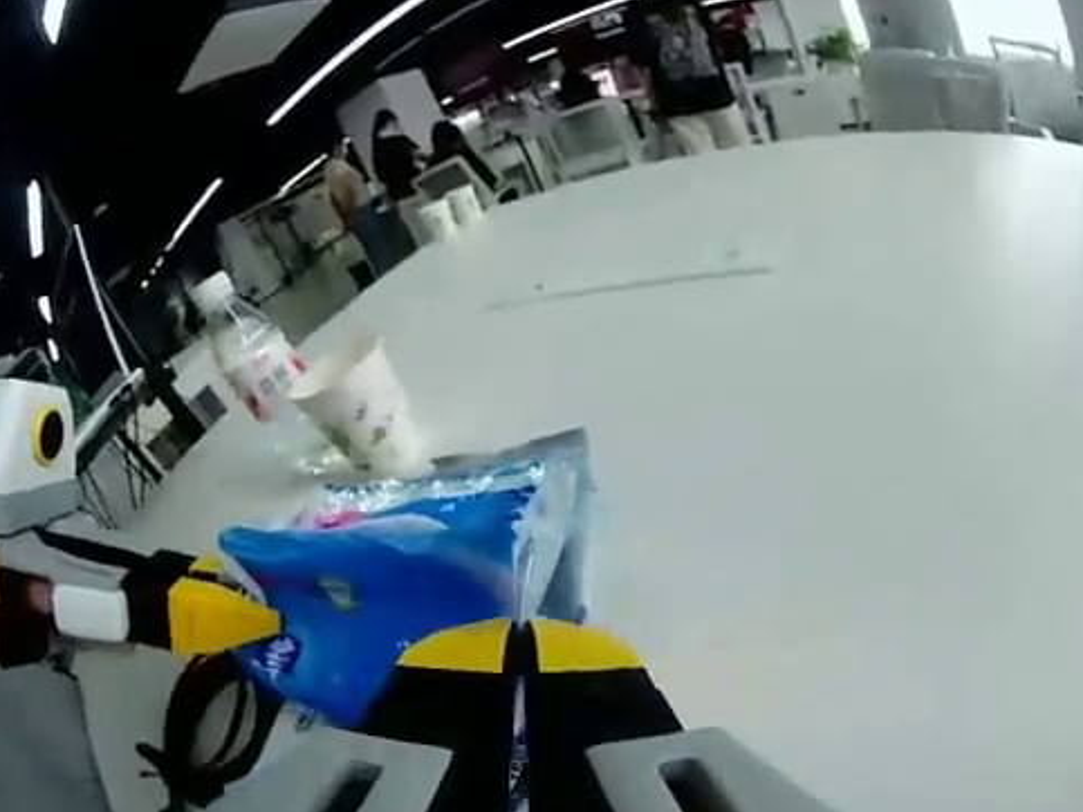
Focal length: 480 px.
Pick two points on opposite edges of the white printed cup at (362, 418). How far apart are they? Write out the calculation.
Physical span: about 5.8 cm
Opposite edges: (326, 436), (407, 397)
Apparent span = sqrt((407 - 326)^2 + (436 - 397)^2) = 90 px
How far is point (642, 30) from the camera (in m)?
1.666
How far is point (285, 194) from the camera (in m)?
4.680
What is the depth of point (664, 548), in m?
0.183
